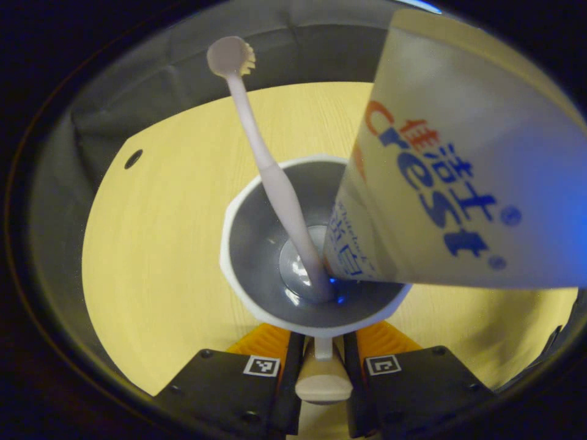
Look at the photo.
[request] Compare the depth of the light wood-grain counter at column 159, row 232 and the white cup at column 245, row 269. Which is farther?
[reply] the light wood-grain counter
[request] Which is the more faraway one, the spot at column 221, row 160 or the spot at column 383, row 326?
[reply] the spot at column 221, row 160
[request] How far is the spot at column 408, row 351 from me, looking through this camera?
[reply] ~6.4 centimeters
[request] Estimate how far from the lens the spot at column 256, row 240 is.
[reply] ~11.8 centimeters
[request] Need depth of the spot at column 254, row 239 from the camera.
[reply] ~11.5 centimeters
